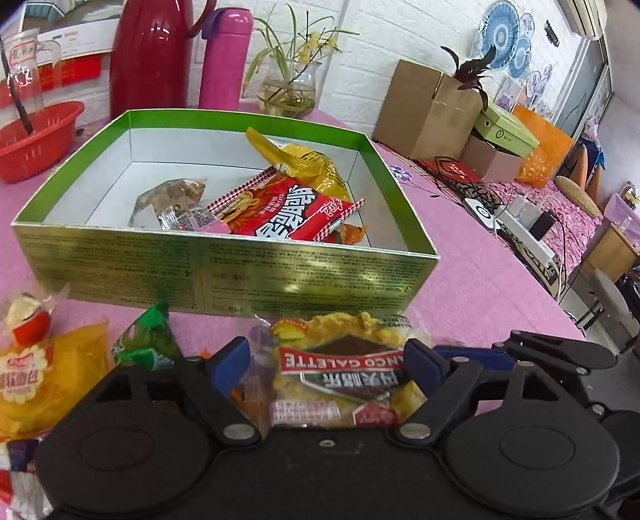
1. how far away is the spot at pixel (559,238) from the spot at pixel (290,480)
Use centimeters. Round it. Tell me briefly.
Just about 100 cm.
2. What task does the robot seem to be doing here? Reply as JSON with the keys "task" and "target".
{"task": "picking up packaged snacks, probably to put them in the open box", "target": "clear snack packet with a red and black label between the gripper fingers"}
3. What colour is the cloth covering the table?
Pink
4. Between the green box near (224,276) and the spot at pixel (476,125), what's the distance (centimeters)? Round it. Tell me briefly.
Approximately 90 cm.
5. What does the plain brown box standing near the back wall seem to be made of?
Cardboard
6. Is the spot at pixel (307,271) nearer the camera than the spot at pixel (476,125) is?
Yes
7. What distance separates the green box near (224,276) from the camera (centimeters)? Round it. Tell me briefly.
I'd estimate 16 cm.
